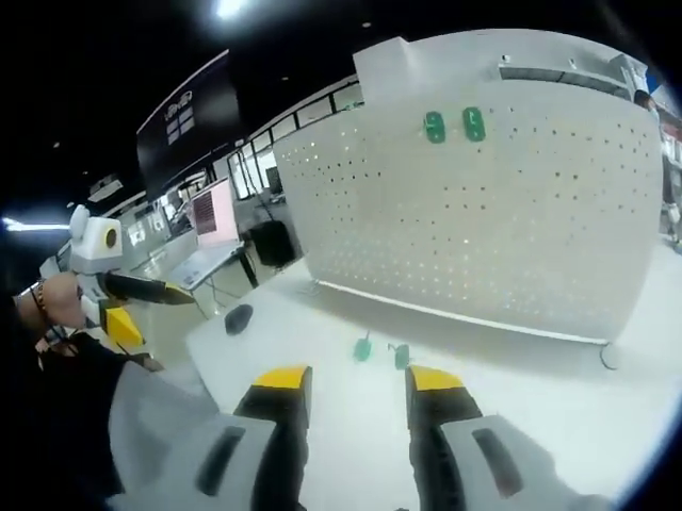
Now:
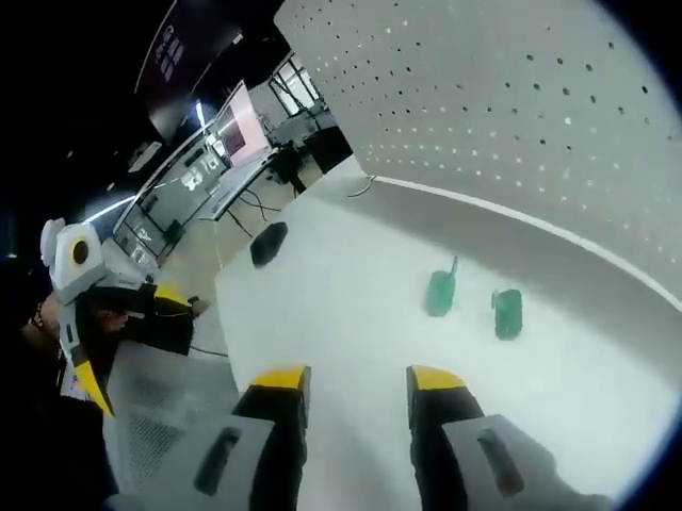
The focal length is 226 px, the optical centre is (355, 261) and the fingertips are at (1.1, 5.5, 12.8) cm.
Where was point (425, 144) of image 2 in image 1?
[361, 255]
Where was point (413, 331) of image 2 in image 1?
[348, 380]
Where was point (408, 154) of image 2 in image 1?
[347, 264]
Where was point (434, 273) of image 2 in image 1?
[360, 342]
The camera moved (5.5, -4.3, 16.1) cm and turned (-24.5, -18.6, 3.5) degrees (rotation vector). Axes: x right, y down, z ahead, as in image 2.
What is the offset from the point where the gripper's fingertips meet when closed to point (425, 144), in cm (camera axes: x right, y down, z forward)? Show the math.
Same point in image 1: (361, 255)
Lens distortion: too large to triangulate
Depth by eye ≈ 24.0 cm
Right of the camera ≈ 8.5 cm
Down from the camera ≈ -14.3 cm
From the fingertips = (right, down, depth) − fingertips = (8.5, -14.3, 24.0) − (1.1, 5.5, 12.8) = (7.4, -19.8, 11.2) cm
Between the fingers? no
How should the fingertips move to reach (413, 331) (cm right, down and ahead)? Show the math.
Same point in image 1: (348, 380)
Lens distortion: too large to triangulate
Depth by eye ≈ 19.0 cm
Right of the camera ≈ 5.2 cm
Down from the camera ≈ 6.2 cm
From the fingertips = (right, down, depth) − fingertips = (5.2, 6.2, 19.0) − (1.1, 5.5, 12.8) = (4.1, 0.7, 6.2) cm
Between the fingers? no
